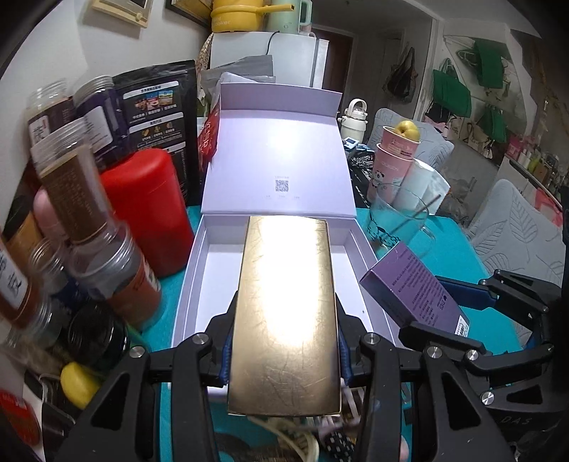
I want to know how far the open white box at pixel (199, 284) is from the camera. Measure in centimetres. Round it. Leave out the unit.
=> 25
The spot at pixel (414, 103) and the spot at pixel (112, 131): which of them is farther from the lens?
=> spot at pixel (414, 103)
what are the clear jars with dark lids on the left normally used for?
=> storing food or spices
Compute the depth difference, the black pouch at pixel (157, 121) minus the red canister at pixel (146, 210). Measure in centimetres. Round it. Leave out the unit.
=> 4
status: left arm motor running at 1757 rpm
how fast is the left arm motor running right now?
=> the left arm motor is running at 1757 rpm.
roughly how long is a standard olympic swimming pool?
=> an olympic swimming pool is 50 meters long.
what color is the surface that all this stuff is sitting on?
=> teal
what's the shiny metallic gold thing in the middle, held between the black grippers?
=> a gold box
